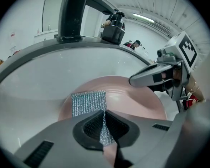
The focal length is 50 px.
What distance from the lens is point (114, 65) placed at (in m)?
0.216

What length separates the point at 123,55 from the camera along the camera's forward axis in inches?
8.60

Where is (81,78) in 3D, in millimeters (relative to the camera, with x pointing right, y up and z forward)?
(-61, 16, 132)

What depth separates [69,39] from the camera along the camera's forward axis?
84 mm

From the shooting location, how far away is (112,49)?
0.586 ft

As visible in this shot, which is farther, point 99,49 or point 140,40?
point 140,40

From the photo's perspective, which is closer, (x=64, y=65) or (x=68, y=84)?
(x=64, y=65)

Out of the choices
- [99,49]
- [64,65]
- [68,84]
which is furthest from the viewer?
[99,49]

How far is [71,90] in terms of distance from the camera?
12.2 centimetres

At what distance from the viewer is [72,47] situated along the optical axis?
3.37 inches

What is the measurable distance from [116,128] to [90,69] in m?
0.149

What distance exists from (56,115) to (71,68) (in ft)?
0.383

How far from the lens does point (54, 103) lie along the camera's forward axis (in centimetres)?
9.2

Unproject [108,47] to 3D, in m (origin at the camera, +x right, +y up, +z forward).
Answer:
(0.014, 0.124, 0.161)

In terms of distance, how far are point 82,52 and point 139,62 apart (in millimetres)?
227

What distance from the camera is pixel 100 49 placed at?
140 millimetres

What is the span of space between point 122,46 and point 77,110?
320mm
